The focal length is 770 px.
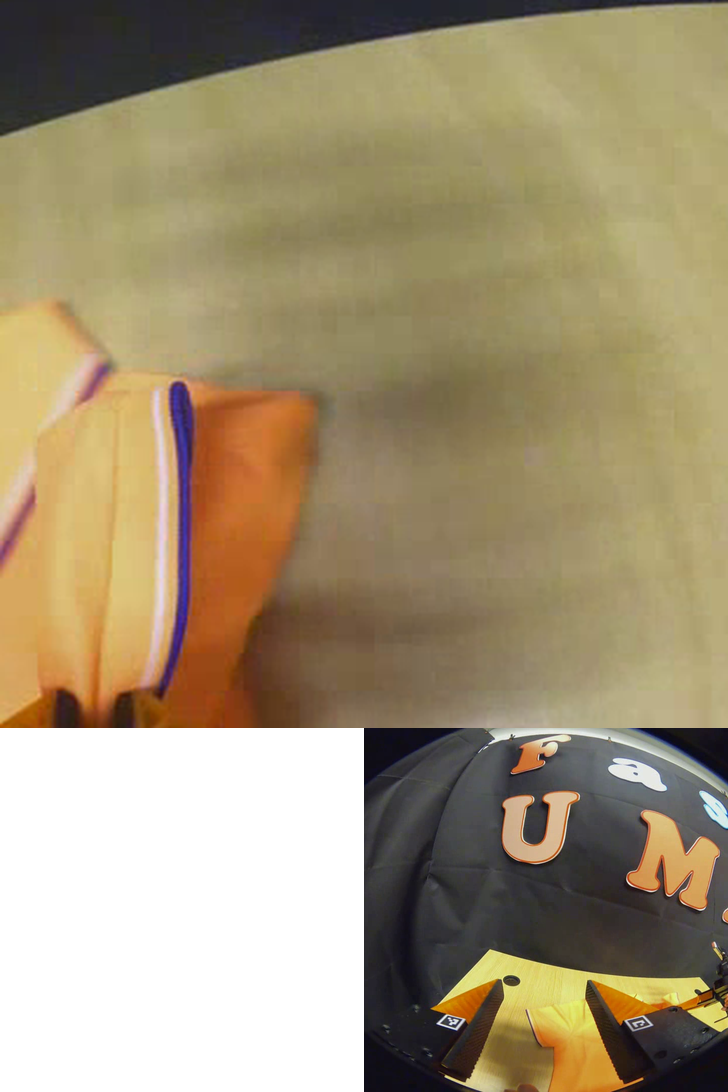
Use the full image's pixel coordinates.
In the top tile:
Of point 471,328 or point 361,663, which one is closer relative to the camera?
point 361,663

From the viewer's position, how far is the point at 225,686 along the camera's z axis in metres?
0.216

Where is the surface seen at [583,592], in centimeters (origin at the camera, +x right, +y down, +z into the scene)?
(8.1, 8.4, 24.1)

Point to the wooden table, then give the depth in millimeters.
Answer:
[684, 514], 254 millimeters

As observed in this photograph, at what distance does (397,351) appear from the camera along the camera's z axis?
11.32 inches

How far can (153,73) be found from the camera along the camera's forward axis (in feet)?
1.162

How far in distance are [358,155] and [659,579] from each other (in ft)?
0.774

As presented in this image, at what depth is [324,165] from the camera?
337 mm

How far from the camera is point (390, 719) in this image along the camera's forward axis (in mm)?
221

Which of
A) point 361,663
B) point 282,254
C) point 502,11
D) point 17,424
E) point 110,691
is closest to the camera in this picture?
point 110,691

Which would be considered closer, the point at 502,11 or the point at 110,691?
the point at 110,691

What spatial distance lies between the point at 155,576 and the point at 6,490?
13.9 centimetres

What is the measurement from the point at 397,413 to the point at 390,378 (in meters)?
0.016

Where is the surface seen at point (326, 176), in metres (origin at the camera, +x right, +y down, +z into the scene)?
(-0.013, -0.095, 0.333)

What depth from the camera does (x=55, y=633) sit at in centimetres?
14.2

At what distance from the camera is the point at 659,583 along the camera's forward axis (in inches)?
9.52

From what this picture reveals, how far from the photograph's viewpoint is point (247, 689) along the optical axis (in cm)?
22.6

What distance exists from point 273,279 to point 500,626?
17.4 cm
